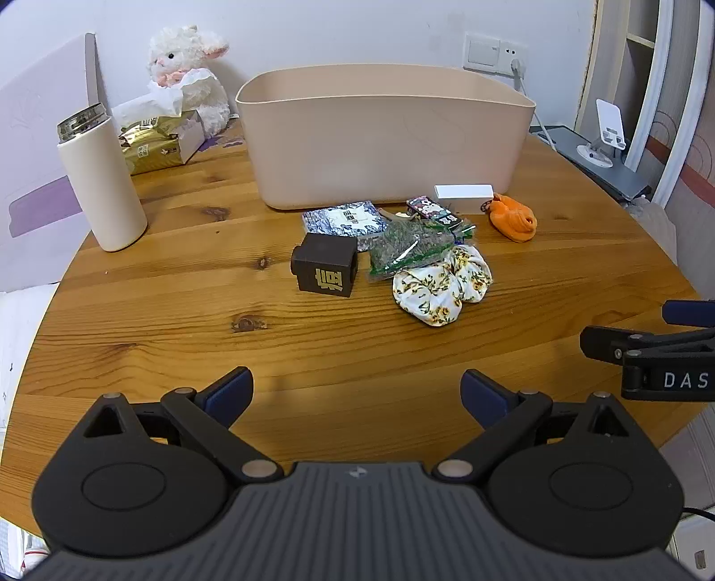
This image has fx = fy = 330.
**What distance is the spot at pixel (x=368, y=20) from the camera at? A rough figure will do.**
50 cm.

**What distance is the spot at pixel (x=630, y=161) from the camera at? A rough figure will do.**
60 cm.

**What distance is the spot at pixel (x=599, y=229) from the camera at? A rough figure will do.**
32 cm.

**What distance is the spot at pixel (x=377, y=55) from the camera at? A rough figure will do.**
56 cm.

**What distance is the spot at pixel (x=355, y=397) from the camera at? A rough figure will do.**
19 cm.

